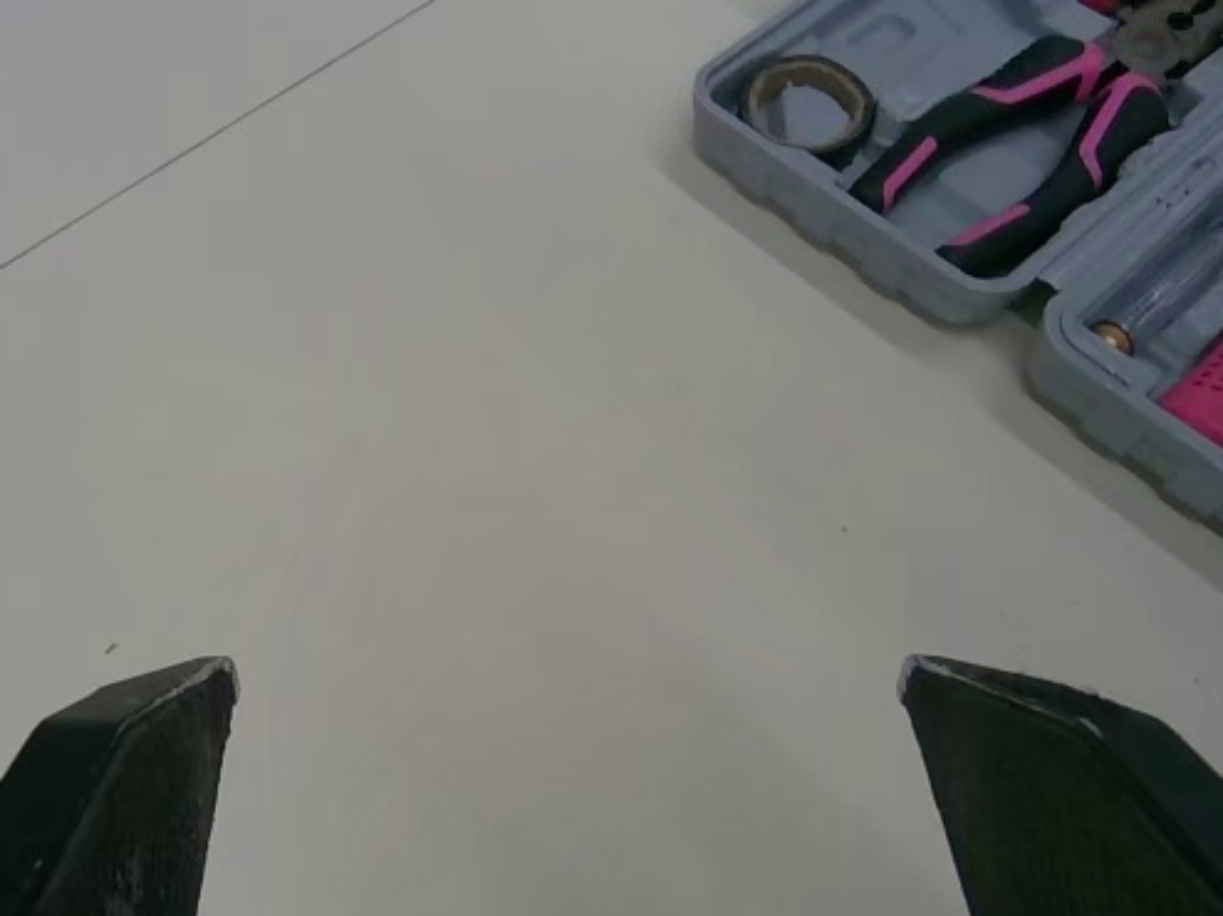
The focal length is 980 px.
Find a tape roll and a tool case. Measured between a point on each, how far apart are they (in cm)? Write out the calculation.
Tape roll: pixel (818, 73), depth ≈ 30.5 cm
Tool case: pixel (917, 48), depth ≈ 31.2 cm
Difference in the image plane ≈ 3.7 cm
Depth difference = 31.2 - 30.5 = 0.7 cm
Total distance = √(difference in the image plane² + depth difference²) = √(3.7² + 0.7²) = 3.8 cm
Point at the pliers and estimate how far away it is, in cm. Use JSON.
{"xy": [1120, 70], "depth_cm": 29.9}
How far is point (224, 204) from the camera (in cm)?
31.2
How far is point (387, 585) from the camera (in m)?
0.254
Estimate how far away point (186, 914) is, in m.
0.087
